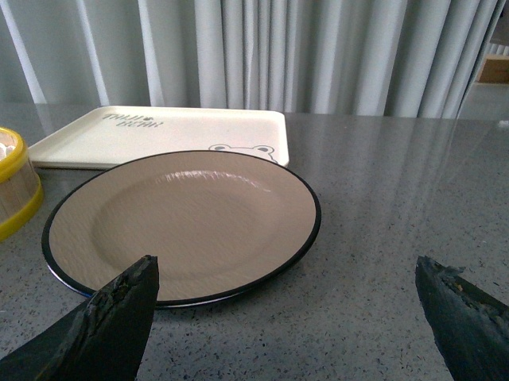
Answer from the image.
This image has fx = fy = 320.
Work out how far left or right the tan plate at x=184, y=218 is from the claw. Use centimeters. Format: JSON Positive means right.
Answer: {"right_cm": -7.7}
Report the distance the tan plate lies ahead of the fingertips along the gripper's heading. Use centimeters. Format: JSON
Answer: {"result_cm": 17.7}
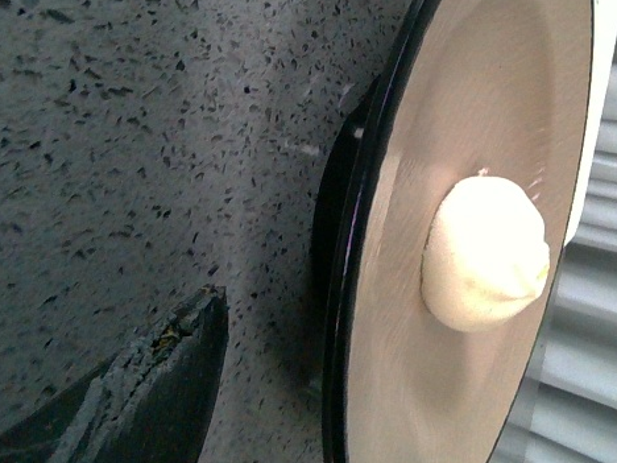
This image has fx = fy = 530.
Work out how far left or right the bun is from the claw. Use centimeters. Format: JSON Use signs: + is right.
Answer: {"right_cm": 2.5}
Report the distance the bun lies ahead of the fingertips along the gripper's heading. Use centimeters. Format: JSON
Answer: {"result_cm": 6.3}
